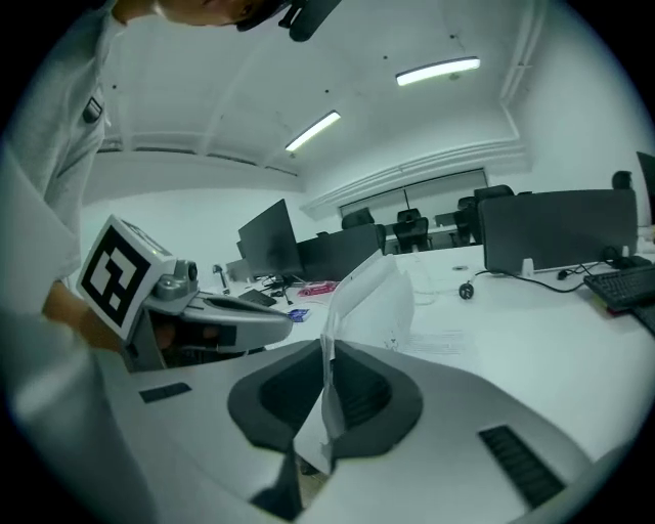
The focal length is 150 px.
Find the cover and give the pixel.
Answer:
[373,298]

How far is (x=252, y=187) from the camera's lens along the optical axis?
3144 millimetres

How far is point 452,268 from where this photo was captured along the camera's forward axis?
22.42 inches

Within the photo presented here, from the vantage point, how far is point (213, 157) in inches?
98.41

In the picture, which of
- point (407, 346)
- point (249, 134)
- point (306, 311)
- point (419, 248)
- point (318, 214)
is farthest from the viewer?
point (318, 214)

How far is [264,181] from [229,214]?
1.34m

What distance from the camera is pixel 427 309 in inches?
14.15

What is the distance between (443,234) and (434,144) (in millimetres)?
1774

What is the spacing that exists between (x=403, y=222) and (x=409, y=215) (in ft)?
0.46

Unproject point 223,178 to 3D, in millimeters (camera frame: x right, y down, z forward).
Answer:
(-2250, -1791, 2653)

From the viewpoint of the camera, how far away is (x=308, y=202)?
13.275 feet

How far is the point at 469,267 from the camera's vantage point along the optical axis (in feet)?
1.71

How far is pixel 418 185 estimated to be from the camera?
3.07 metres

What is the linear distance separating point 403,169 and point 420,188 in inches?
29.63

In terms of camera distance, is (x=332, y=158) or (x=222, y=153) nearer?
(x=222, y=153)

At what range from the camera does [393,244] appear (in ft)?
9.88

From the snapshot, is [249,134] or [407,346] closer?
[407,346]

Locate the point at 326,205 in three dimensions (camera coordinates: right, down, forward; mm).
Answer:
(-89, -1626, 4171)
